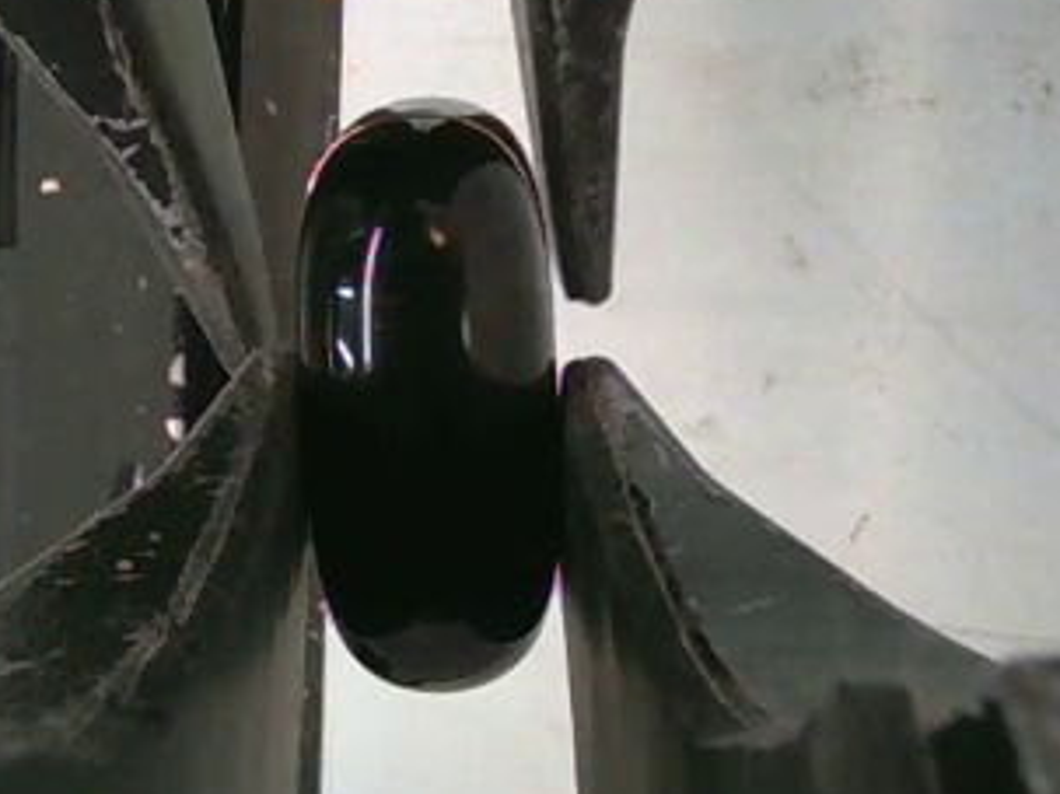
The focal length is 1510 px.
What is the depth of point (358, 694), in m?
0.339
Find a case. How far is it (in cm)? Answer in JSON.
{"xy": [432, 414], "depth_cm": 12.8}
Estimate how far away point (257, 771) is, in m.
0.091
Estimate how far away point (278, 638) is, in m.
0.102
